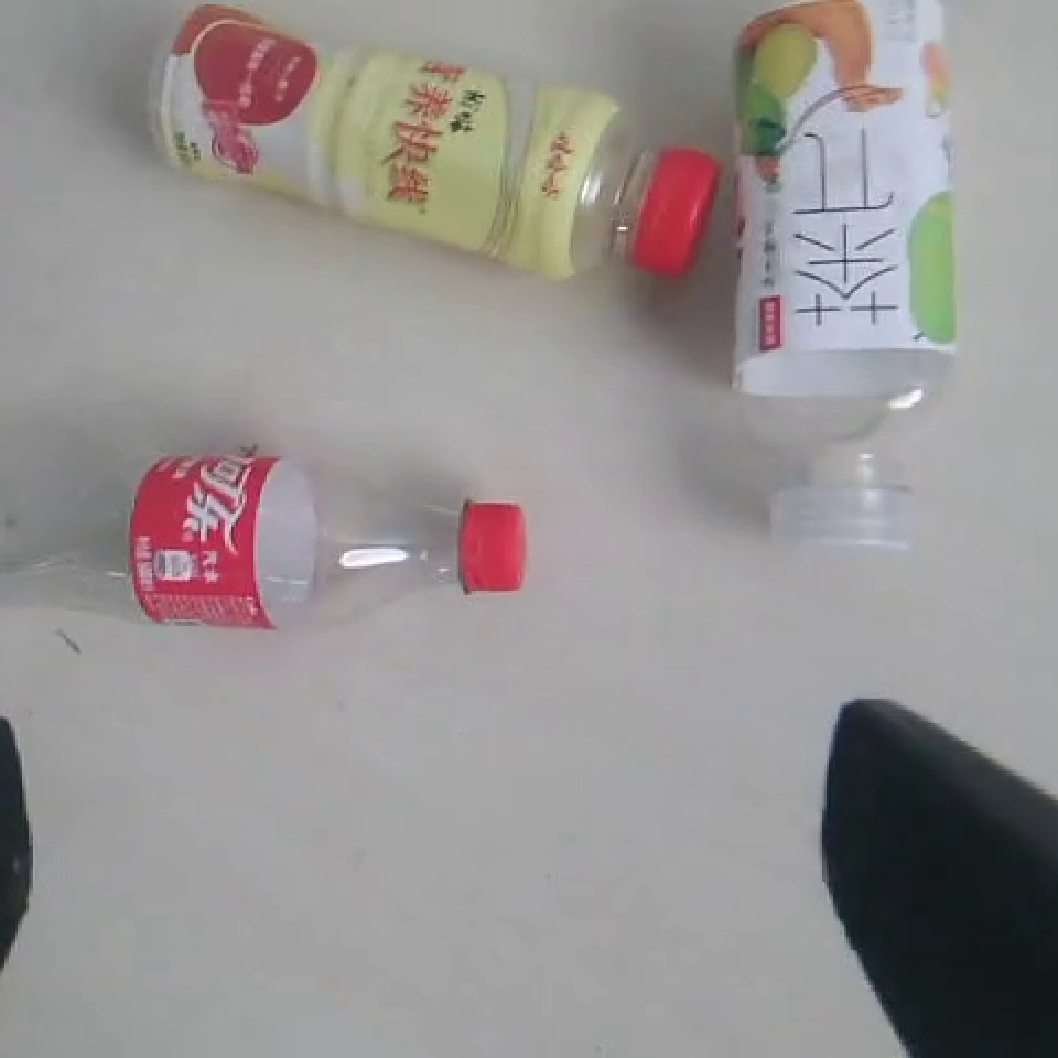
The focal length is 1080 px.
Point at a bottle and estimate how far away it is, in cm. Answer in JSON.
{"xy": [532, 177], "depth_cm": 34.9}
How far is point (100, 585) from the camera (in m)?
0.434
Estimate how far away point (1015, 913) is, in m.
0.087
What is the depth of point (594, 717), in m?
0.380
